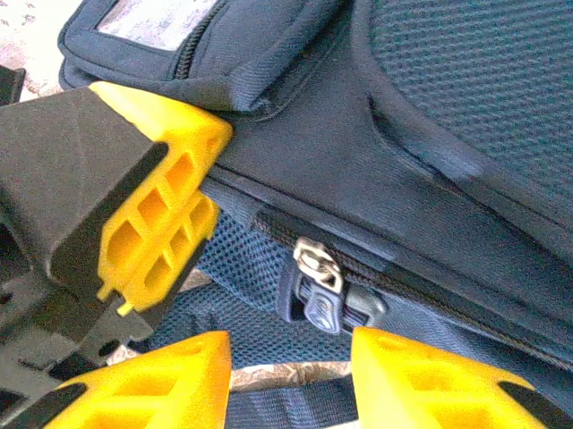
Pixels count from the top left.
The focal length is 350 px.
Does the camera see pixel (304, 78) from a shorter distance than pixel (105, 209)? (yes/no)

No

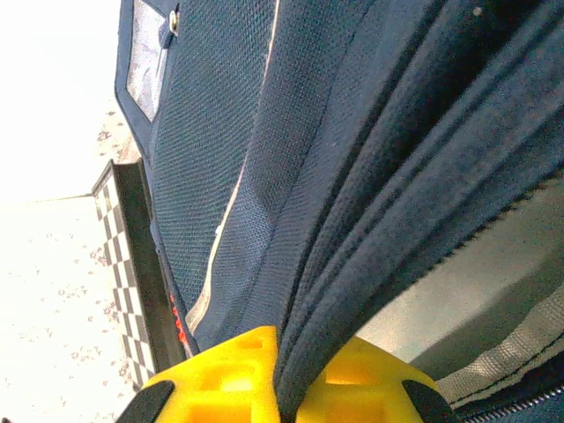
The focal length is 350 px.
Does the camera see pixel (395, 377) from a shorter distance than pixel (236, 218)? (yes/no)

Yes

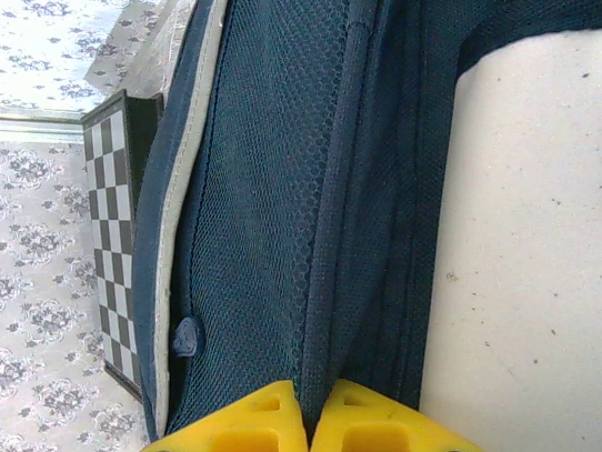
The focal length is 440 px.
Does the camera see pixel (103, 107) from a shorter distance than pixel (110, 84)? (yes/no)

Yes

